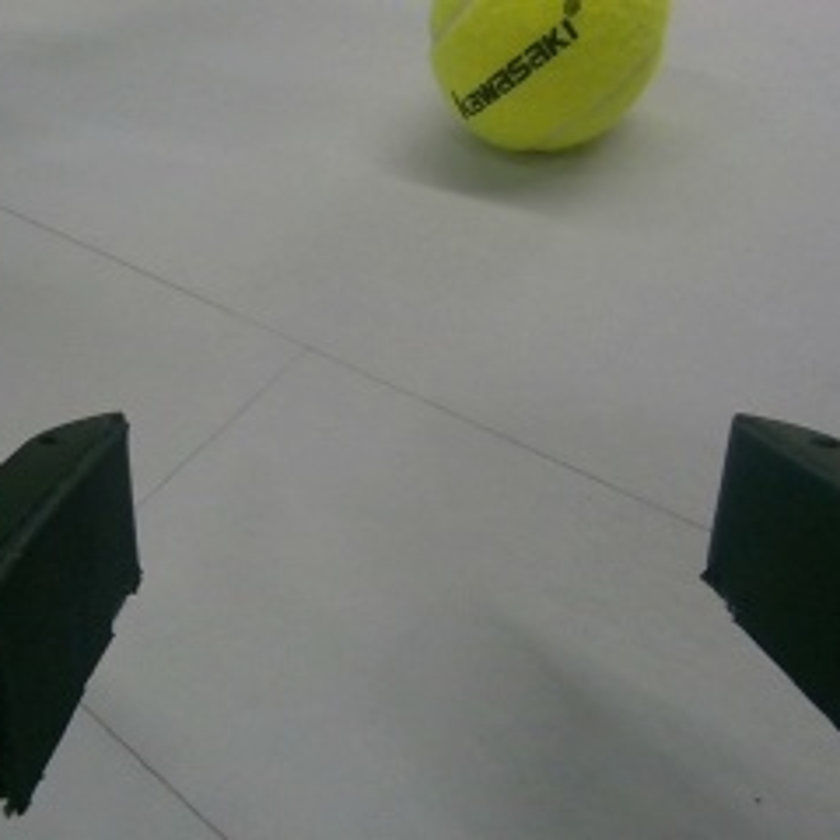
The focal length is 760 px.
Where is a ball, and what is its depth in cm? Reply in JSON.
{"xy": [547, 61], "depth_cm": 19.6}
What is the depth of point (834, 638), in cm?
7.4
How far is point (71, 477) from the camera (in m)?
0.084
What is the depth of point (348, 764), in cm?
12.4
